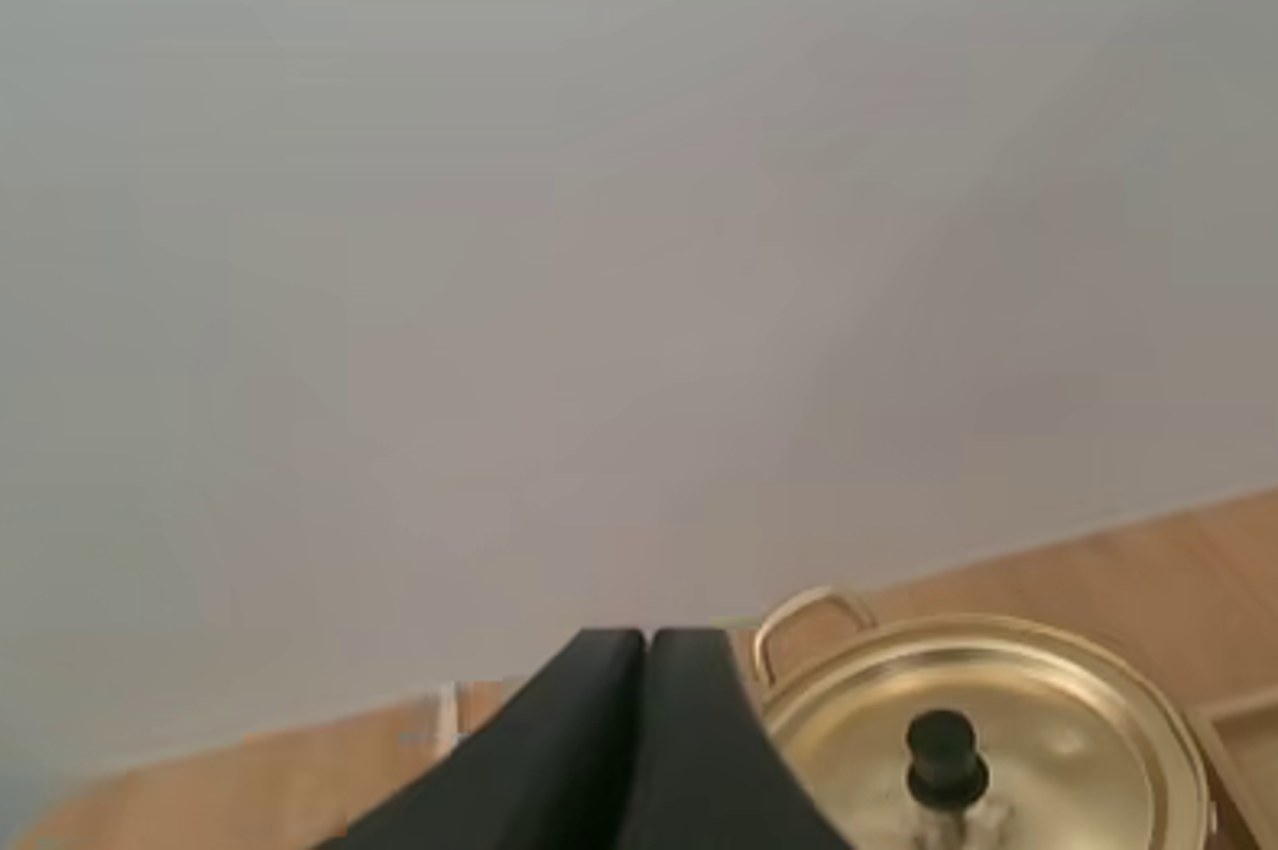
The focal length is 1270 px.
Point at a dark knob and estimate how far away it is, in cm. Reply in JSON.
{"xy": [945, 777], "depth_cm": 41.5}
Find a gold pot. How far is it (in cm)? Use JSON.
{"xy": [1046, 822], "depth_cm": 41.4}
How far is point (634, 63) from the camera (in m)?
0.493
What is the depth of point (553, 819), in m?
0.083
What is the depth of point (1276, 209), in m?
0.571
